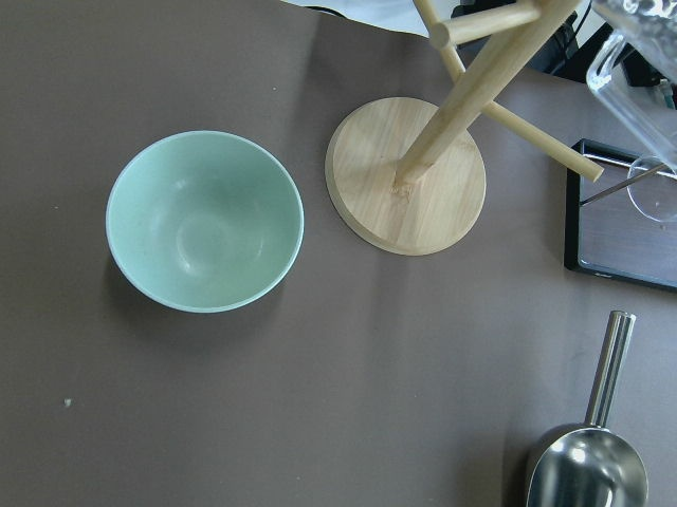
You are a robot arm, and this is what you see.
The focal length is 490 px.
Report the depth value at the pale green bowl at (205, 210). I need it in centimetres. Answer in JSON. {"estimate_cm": 38.8}
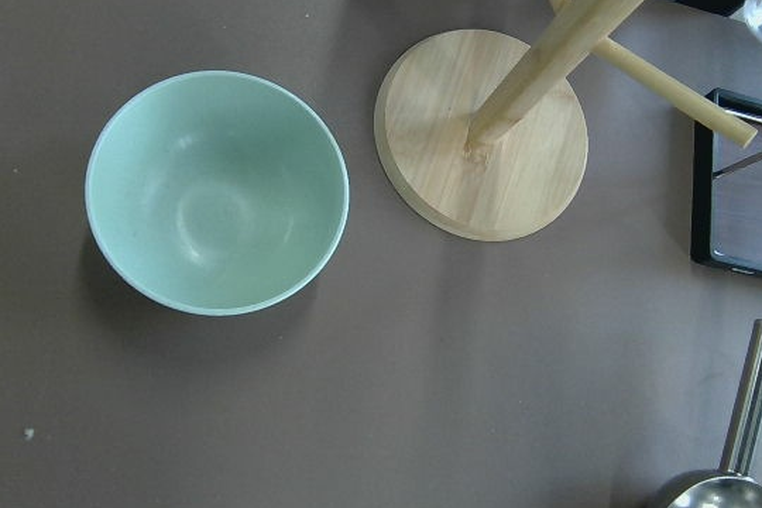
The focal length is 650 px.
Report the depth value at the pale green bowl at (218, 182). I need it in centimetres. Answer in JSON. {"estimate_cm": 38.7}
